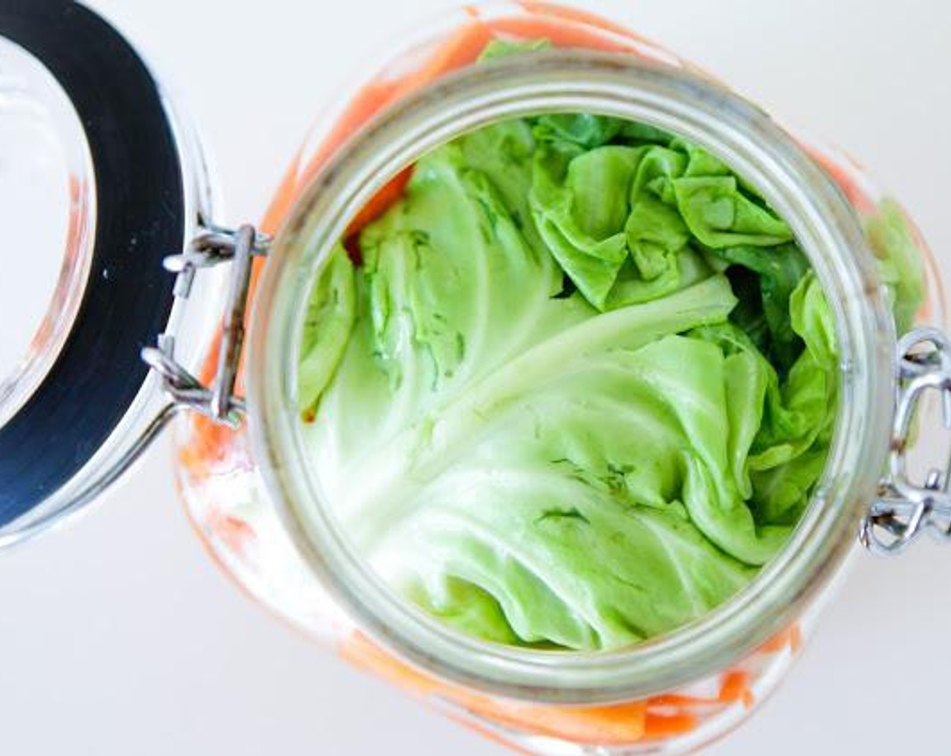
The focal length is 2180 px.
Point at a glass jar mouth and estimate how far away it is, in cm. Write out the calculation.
Position in the image: (736, 150)
Opposite edges: (550, 55), (608, 697)
Size in pixels = √((608 − 550)² + (697 − 55)²) = 645 px
True size ≈ 9.8 cm
Distance from the camera = focal length × true size ÷ size in pixels = 2180 × 9.8 ÷ 645 = 33.1 cm
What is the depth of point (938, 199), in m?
0.456
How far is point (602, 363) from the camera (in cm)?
35.8
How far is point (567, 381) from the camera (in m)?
0.357
